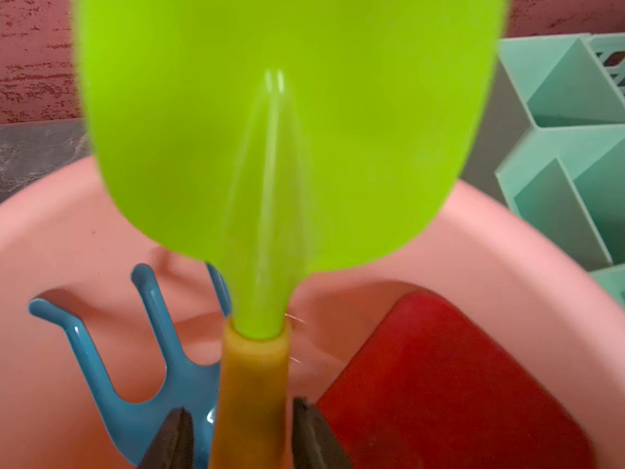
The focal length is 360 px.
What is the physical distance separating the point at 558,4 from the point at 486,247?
1.212 ft

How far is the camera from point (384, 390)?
143 mm

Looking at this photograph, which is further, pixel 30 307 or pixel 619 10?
pixel 619 10

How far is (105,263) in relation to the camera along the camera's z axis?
0.424 ft

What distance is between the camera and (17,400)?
0.11 m

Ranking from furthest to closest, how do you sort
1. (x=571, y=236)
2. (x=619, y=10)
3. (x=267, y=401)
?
(x=619, y=10) > (x=571, y=236) > (x=267, y=401)

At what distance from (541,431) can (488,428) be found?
13 mm

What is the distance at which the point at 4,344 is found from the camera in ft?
0.35

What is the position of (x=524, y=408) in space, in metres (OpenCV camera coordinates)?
(0.056, 0.044, 0.114)

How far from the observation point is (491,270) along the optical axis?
0.374 ft

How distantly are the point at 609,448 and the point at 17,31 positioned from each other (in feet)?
1.42

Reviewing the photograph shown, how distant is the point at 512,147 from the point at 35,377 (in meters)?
0.31

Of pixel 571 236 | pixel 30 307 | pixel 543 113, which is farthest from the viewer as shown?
pixel 543 113

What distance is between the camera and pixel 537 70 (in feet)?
1.08

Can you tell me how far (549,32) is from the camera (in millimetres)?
399

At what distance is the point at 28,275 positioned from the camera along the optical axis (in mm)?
108

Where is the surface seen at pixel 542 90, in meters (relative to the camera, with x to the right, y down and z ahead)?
(0.185, -0.112, 0.342)

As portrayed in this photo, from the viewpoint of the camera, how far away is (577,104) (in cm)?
31.1

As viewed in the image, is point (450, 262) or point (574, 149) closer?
point (450, 262)

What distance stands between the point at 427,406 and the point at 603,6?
1.378 feet

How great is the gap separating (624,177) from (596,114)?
0.155ft

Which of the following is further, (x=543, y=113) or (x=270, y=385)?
(x=543, y=113)

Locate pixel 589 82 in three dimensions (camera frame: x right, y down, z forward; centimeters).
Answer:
(19.3, -10.2, 30.1)
